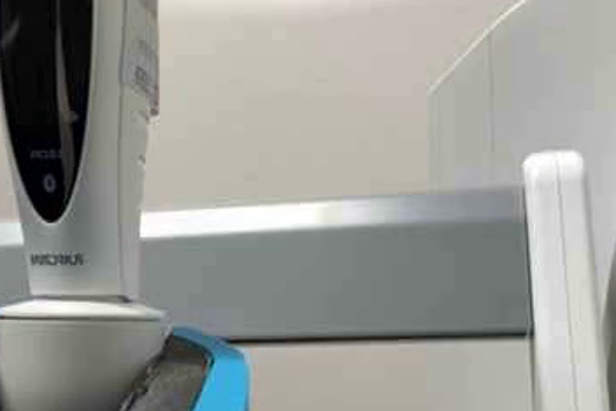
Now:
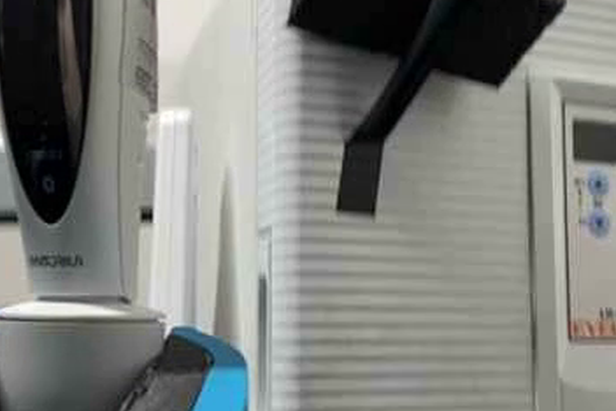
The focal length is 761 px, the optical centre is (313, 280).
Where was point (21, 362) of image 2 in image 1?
moved
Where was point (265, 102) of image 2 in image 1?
out of view
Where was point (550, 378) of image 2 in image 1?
out of view
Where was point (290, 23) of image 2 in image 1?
out of view
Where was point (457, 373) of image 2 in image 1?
out of view
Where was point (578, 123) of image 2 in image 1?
out of view
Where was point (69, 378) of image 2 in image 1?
moved
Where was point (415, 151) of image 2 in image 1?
out of view
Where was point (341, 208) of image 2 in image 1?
out of view
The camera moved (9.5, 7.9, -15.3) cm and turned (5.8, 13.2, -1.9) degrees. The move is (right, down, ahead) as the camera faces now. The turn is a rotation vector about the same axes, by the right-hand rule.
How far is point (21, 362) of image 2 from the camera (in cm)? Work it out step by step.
Match in image 1: it moved, so can't triangulate
Depth ≈ 11.3 cm
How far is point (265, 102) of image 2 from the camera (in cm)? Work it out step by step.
Match in image 1: out of view, so can't triangulate
Depth ≈ 35.8 cm
